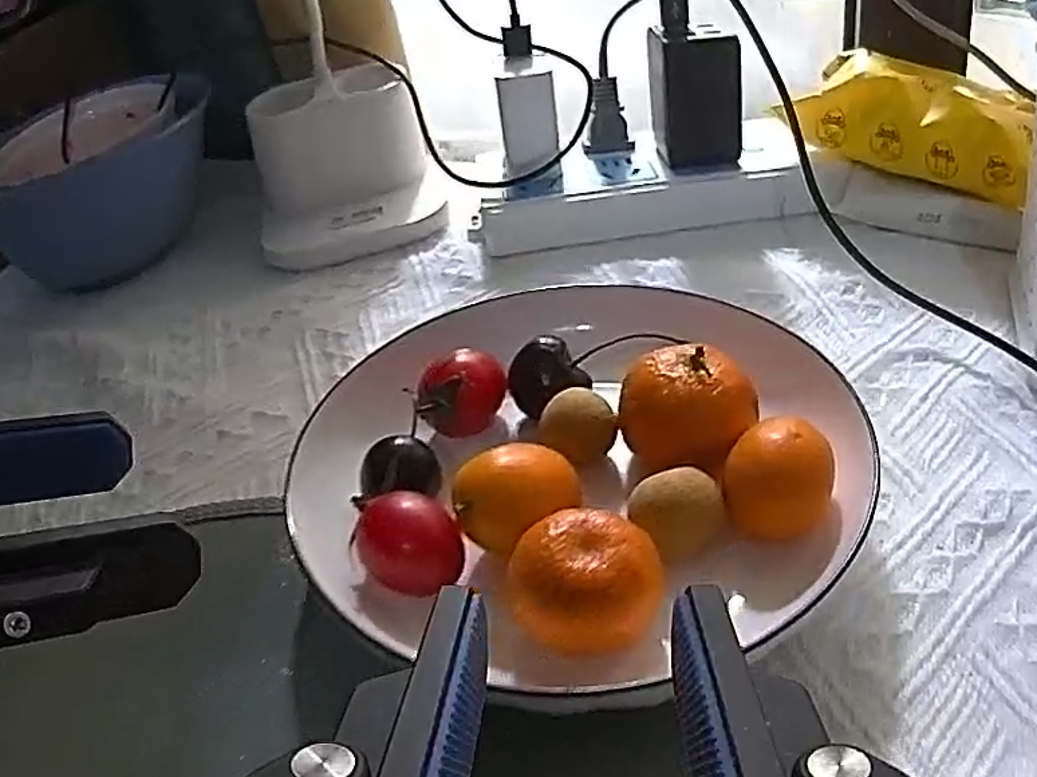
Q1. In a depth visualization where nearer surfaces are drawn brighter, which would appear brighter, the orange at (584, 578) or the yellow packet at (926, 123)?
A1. the orange

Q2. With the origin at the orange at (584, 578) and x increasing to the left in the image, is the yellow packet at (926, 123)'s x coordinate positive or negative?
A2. negative

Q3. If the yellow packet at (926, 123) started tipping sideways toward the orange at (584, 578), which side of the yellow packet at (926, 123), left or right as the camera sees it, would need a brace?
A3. left

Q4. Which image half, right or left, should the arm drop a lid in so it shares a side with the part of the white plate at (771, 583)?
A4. right

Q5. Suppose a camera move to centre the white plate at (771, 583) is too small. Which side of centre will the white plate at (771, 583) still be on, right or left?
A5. right

